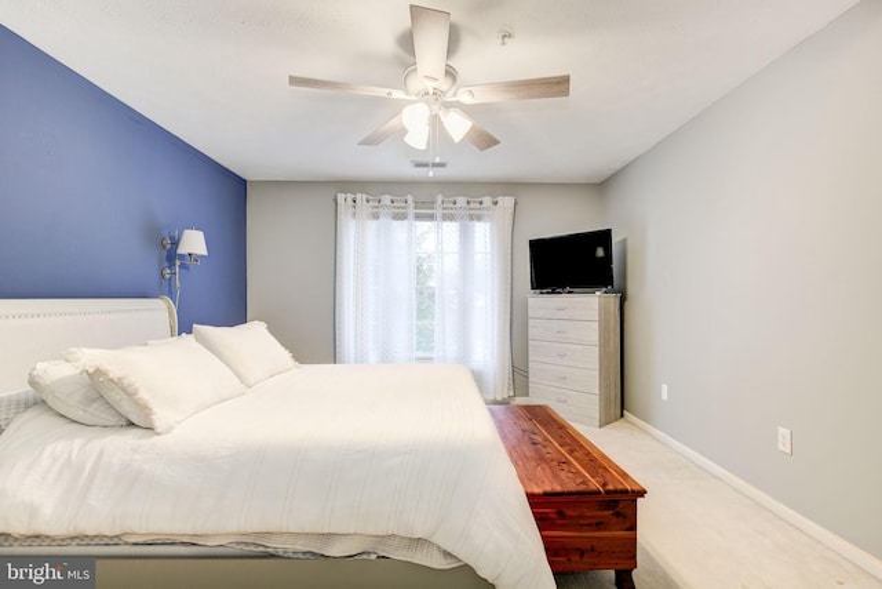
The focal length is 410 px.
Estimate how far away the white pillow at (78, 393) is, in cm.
152.0
